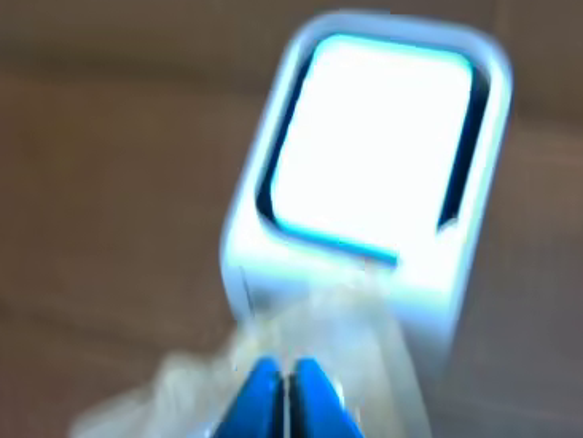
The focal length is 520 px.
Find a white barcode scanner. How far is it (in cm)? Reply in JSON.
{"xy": [360, 199], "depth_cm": 18.2}
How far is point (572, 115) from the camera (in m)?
0.271
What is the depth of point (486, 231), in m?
0.247
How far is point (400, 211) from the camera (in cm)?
17.8
